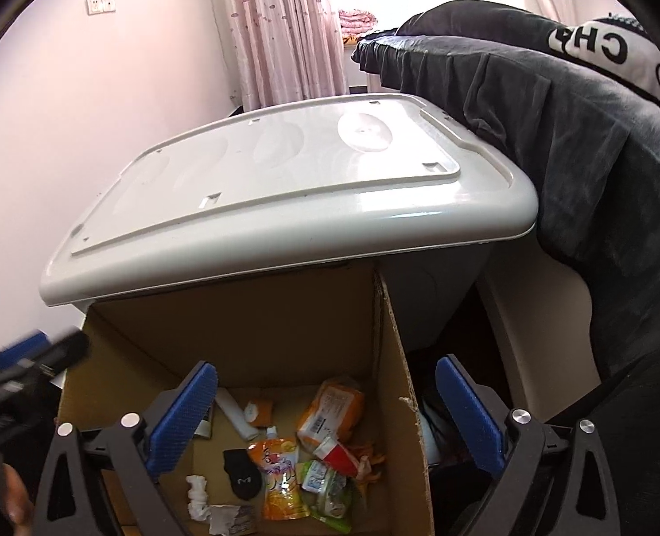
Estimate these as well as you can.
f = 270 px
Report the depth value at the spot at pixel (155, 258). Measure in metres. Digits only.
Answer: 0.196
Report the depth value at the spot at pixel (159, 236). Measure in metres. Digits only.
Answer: 0.225
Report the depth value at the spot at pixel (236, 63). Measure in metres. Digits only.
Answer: 1.516
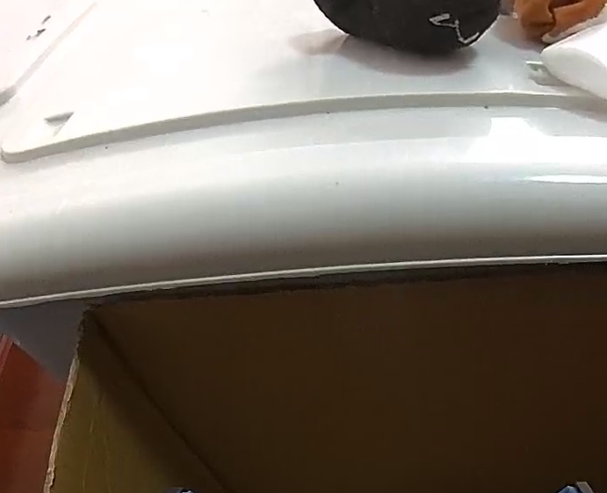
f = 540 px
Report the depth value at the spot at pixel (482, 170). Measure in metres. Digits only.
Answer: 0.157
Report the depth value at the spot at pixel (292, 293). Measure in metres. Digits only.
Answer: 0.196
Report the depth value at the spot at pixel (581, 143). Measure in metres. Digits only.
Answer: 0.165
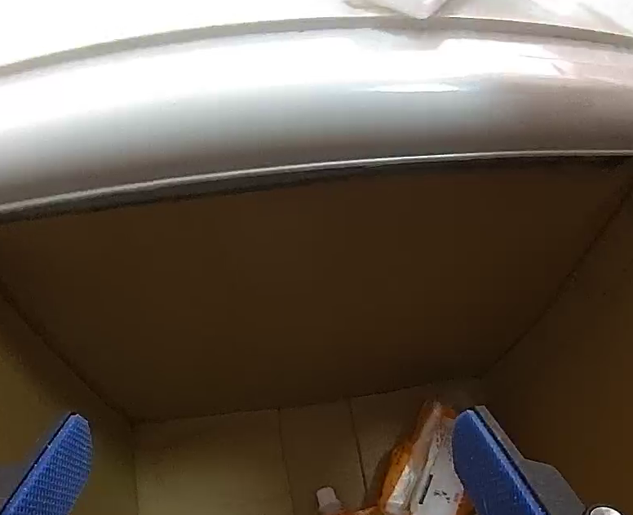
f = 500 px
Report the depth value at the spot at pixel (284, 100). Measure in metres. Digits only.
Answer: 0.159
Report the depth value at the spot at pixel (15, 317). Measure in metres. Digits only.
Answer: 0.232
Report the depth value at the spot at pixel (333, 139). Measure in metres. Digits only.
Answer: 0.160
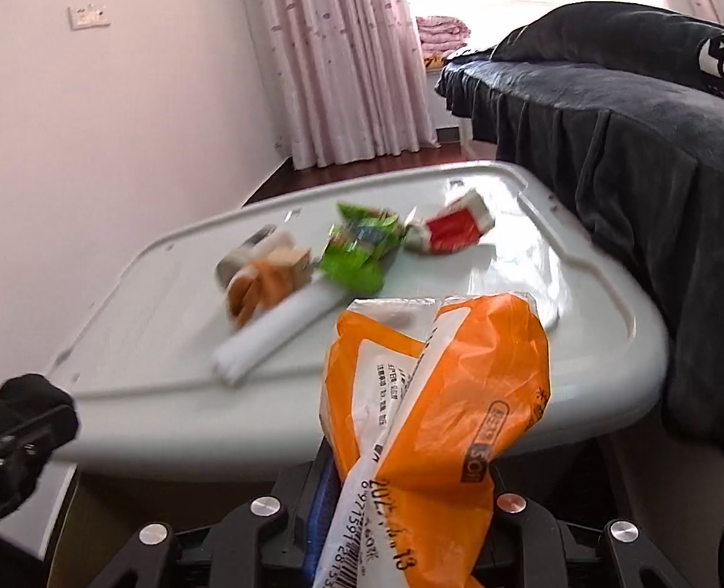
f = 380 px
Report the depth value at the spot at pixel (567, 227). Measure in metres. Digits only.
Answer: 0.326
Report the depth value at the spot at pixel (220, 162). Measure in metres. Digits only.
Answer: 1.405
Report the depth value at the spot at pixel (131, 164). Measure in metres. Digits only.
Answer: 0.887
